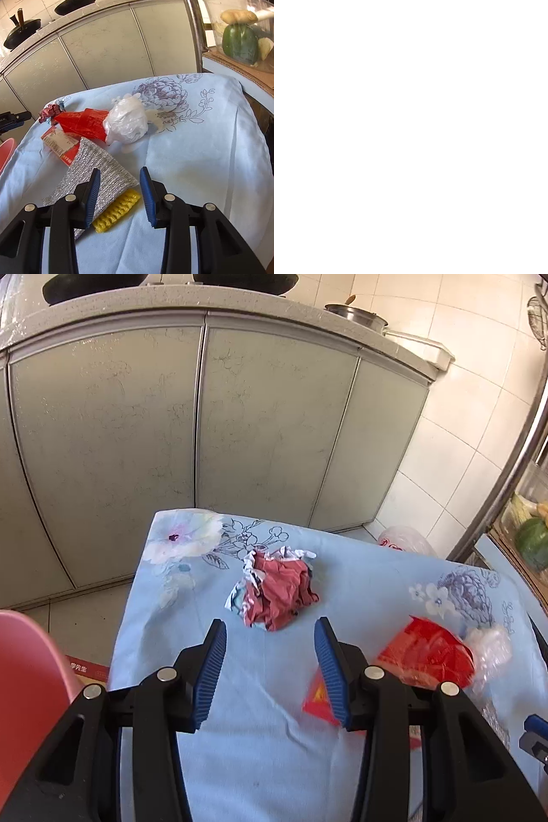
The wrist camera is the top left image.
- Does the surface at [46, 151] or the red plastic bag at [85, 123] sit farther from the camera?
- the surface at [46, 151]
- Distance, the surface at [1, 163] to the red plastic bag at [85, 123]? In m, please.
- ~0.480 m
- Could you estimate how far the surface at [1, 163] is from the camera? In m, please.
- ~0.341 m
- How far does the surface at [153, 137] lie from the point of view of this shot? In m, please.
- ~0.199 m
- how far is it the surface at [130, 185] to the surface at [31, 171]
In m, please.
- ~0.215 m
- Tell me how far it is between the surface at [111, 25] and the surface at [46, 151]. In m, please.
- ~0.656 m
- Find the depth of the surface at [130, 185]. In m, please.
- ~0.141 m
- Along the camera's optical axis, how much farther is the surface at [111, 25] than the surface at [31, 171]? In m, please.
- ~0.310 m
